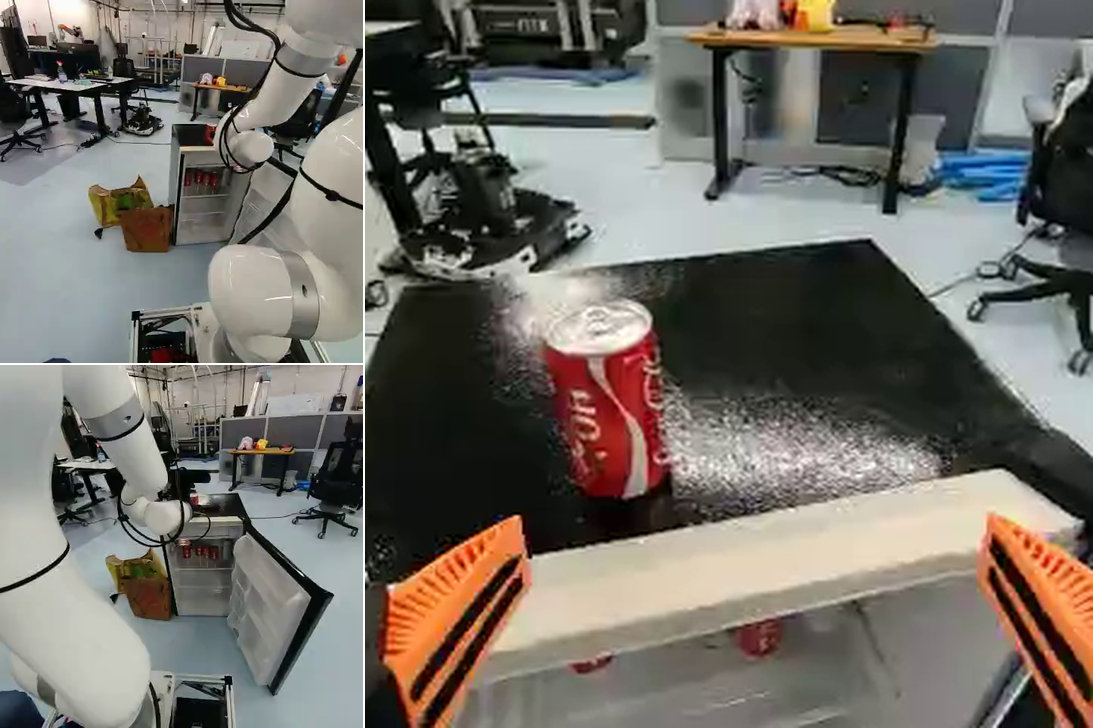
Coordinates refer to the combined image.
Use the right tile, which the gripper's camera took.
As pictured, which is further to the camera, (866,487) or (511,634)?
(866,487)

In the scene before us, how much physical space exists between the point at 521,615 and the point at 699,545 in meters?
0.094

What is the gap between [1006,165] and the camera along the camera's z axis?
294.5 centimetres

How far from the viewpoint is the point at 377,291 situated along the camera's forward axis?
7.264ft

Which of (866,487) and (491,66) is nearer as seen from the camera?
(866,487)

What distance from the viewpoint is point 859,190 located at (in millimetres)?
3030

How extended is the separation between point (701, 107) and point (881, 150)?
99.4cm

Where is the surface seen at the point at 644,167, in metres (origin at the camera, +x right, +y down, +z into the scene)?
(-0.465, -1.084, 3.331)

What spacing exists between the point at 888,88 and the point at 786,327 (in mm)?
2903

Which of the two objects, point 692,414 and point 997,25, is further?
point 997,25

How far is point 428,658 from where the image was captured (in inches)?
4.96

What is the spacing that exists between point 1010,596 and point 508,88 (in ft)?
18.017

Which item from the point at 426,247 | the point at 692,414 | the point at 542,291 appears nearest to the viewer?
the point at 692,414

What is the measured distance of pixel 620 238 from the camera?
2.589 m

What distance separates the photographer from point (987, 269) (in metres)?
2.303

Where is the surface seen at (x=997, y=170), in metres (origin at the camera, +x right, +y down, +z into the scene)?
(1.356, -0.968, 2.932)

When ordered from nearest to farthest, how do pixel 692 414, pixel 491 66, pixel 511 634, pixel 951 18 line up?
pixel 511 634, pixel 692 414, pixel 951 18, pixel 491 66

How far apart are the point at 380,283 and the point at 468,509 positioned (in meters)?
2.284

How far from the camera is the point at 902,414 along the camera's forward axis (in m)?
0.392

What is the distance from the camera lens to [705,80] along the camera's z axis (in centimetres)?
316.0

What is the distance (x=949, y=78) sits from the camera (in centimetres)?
296.3

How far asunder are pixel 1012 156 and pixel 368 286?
9.934 feet

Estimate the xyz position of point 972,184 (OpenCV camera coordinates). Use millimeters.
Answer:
(1273, -923, 3025)
